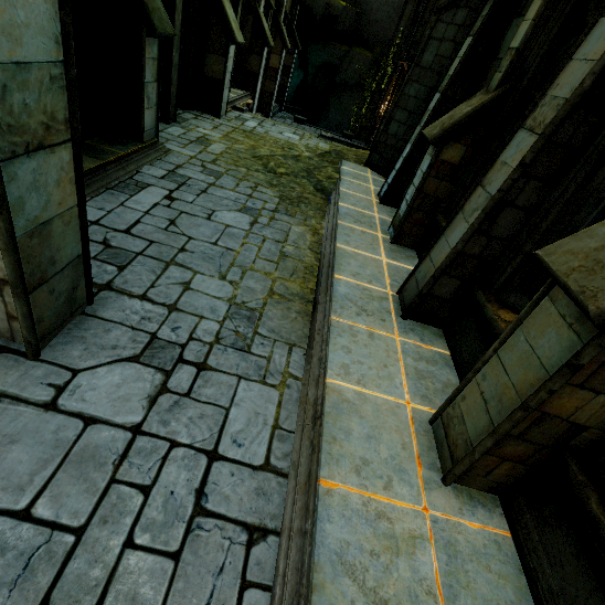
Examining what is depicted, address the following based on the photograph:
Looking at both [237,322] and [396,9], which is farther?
[396,9]

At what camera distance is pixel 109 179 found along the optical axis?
6.58 metres

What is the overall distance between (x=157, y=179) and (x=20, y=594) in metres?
6.94

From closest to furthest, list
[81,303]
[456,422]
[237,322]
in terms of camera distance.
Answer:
[456,422] < [81,303] < [237,322]

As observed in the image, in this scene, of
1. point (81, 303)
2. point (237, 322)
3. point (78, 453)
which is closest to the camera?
point (78, 453)

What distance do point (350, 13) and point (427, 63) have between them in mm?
25291

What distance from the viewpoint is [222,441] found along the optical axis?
10.7ft

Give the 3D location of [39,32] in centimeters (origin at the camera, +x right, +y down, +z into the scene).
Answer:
(-181, -185, 234)

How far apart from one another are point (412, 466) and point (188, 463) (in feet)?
6.63

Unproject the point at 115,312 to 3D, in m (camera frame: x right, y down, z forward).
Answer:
(-2.22, 0.12, 4.07)

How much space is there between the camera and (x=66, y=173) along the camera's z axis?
302cm

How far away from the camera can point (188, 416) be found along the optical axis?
10.9 ft

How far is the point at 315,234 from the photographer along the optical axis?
7.36 m

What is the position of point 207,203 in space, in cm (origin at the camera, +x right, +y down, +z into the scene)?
(-195, -200, 706)

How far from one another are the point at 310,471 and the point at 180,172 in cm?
715

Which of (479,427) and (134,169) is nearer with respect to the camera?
(479,427)

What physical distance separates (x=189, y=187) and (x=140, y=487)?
20.5ft

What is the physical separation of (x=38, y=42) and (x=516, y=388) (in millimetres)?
4243

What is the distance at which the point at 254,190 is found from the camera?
837cm

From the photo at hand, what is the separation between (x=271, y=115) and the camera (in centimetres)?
2417

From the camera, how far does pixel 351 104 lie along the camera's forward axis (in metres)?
30.9

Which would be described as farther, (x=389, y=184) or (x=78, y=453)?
(x=389, y=184)

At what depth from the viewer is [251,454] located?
3.23 m
